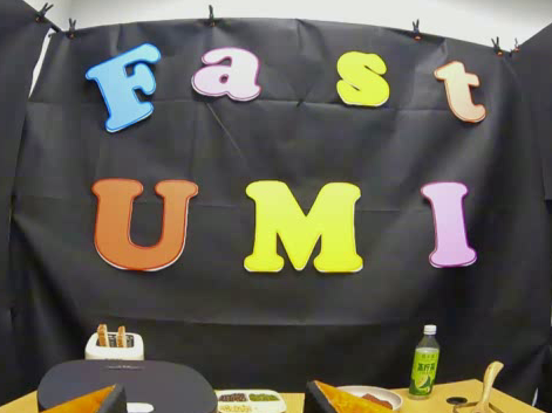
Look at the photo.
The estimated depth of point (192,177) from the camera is 42 inches.
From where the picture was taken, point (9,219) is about 36 inches away.
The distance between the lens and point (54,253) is 37 inches.
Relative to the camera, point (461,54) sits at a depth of 47 inches.
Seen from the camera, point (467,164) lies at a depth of 42 inches.
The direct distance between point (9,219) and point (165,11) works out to 43 inches.
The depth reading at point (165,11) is 51 inches.
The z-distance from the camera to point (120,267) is 39 inches.
